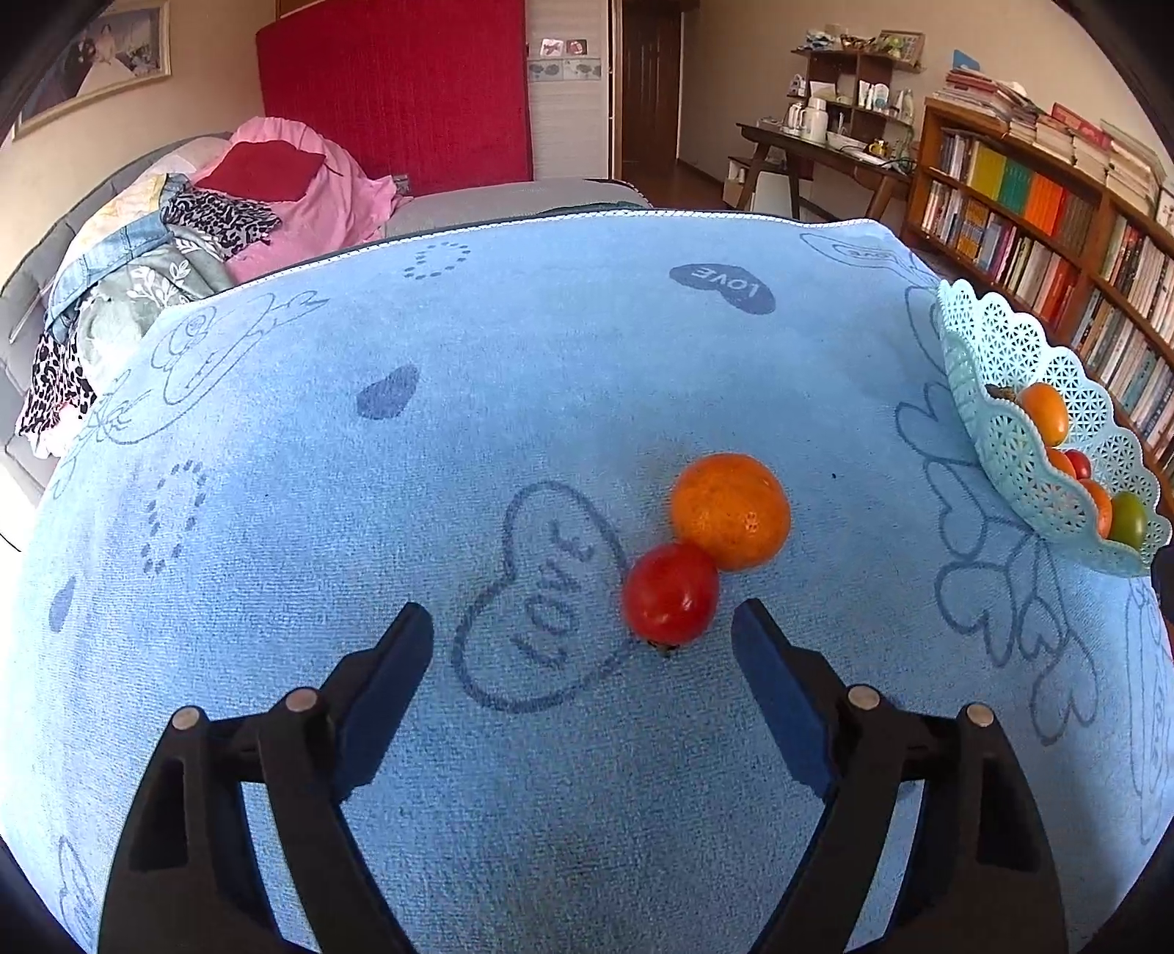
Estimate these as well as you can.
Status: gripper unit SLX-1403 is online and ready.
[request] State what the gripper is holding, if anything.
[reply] The gripper is open and isn't holding anything.
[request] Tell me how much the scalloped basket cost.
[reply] Can't tell from the photo
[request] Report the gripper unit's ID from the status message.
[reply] SLX-1403
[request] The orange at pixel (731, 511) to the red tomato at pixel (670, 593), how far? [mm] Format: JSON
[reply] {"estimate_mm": 30}
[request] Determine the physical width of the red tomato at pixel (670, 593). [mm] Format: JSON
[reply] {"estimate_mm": 27}
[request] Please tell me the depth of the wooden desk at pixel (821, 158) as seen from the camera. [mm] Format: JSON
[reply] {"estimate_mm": 1269}
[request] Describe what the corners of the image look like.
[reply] Dark and rounded off
